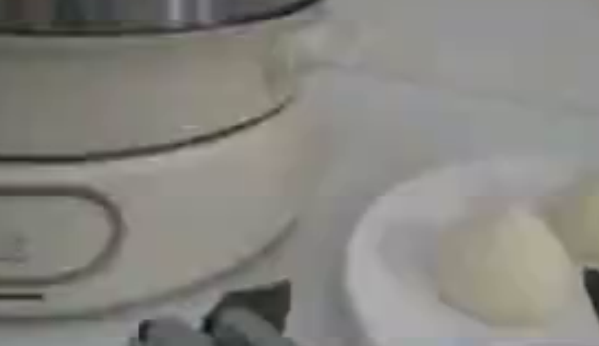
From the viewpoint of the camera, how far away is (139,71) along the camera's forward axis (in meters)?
0.324

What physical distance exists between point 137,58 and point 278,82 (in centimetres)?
8.3

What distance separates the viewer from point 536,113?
707mm

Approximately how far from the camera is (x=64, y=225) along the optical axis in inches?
13.64

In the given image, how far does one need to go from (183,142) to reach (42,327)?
0.428 feet

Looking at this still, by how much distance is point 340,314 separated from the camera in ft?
1.343

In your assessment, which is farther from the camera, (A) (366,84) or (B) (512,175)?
(A) (366,84)

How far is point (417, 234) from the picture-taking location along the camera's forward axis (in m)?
0.453

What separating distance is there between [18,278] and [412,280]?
20.0cm

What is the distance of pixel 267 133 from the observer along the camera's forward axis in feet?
1.264

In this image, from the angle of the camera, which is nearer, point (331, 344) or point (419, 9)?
point (331, 344)

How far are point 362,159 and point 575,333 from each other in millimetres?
269

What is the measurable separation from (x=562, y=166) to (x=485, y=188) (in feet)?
0.262

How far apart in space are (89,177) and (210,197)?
0.059 m

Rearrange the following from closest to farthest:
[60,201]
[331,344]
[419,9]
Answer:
[60,201] < [331,344] < [419,9]

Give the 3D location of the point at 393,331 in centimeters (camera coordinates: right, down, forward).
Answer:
(4.7, 7.7, 35.5)

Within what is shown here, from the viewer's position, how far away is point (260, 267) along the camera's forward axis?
445 millimetres

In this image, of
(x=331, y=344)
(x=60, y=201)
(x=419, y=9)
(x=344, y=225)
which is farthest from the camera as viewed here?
(x=419, y=9)

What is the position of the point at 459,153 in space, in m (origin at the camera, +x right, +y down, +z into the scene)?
(0.142, -0.017, 0.626)

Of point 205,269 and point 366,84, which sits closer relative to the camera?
point 205,269

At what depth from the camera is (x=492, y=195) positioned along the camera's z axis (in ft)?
1.637

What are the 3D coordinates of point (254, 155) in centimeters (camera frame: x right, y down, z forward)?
(-2.2, -1.0, 38.2)

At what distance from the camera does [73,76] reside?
1.037ft
